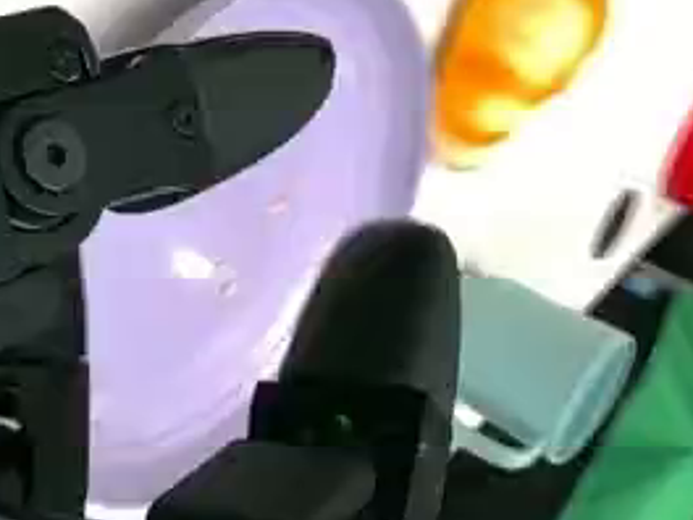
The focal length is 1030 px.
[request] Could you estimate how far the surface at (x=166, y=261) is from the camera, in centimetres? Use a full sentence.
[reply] The z-distance from the camera to the surface at (x=166, y=261) is 34.1 centimetres.
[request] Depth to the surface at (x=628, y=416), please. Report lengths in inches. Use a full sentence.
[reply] From where the picture was taken, the surface at (x=628, y=416) is about 41.7 inches away.
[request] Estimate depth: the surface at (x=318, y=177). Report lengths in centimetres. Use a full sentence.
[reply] In camera coordinates, the surface at (x=318, y=177) has a depth of 39.4 centimetres.
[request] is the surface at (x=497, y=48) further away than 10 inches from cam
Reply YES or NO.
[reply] YES
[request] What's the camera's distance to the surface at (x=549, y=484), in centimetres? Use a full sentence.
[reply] In camera coordinates, the surface at (x=549, y=484) has a depth of 97.0 centimetres.
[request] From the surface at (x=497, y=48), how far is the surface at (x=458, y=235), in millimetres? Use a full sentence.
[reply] The actual distance between the surface at (x=497, y=48) and the surface at (x=458, y=235) is close to 134 millimetres.
